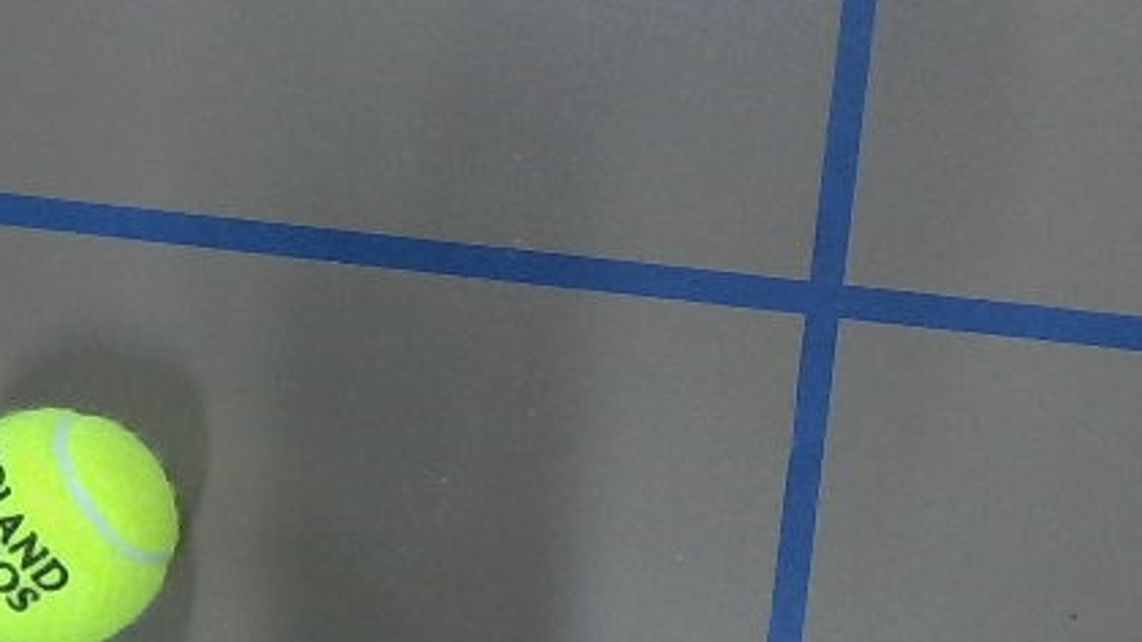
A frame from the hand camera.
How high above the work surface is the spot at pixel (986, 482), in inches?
0.0 inches
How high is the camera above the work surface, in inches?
15.1 inches
